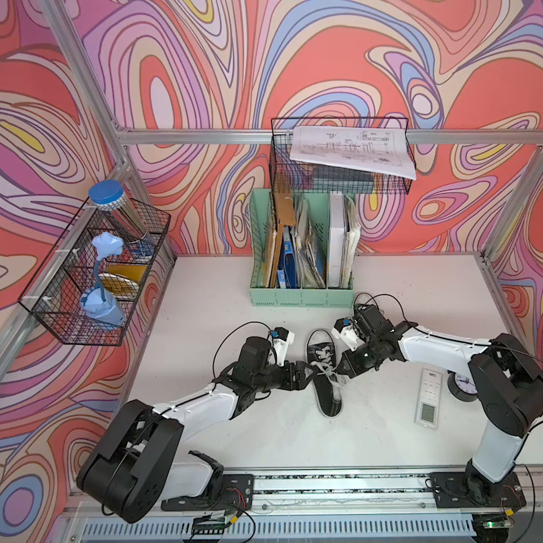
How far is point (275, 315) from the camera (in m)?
1.068
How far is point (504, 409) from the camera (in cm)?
48.1
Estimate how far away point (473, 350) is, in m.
0.532
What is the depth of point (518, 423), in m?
0.471
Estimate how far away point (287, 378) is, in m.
0.776
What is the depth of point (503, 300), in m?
1.157
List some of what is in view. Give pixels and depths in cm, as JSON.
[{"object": "green perforated file organizer", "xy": [259, 296], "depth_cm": 104.0}, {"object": "white book in organizer", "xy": [333, 281], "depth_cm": 110.0}, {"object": "white remote control", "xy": [427, 405], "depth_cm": 85.8}]
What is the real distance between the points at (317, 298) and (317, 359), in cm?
20.3
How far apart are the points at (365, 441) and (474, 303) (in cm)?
58.9
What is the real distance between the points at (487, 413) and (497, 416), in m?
0.018
